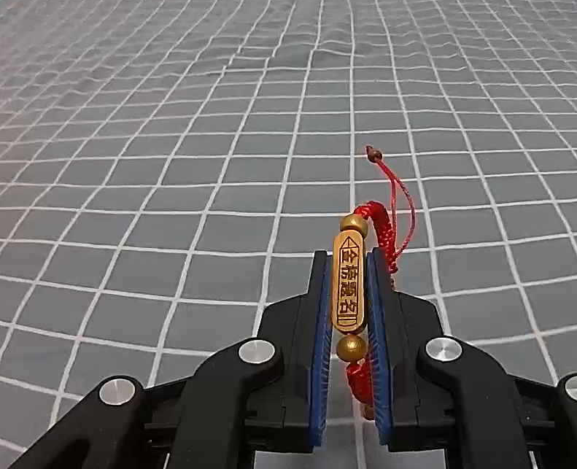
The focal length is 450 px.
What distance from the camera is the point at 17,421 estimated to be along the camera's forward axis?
0.636 feet

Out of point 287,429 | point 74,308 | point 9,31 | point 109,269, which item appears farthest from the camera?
point 9,31

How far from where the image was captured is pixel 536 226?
27.5 cm

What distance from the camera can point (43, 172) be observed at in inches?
14.37

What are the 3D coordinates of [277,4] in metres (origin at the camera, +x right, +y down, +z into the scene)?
(-0.026, -0.385, 0.686)

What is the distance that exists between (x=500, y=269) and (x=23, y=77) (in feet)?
2.12

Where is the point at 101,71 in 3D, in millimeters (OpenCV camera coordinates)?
(-258, -207, 539)

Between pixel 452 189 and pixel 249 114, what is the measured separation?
0.21 m

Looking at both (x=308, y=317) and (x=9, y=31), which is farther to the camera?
(x=9, y=31)

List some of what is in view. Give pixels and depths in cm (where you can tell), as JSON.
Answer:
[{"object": "red cord bracelet", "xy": [351, 302]}, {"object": "grey checked bed sheet", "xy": [205, 90], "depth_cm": 46.9}]

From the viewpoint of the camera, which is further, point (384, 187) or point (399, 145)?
point (399, 145)

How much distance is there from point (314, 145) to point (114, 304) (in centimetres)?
21.0

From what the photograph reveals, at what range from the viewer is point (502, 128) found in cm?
37.9

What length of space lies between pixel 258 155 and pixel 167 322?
17.3 centimetres

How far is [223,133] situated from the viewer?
39.8cm

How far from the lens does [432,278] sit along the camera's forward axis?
0.26 metres

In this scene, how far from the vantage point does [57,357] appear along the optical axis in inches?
8.87

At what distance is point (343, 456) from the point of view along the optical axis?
183mm
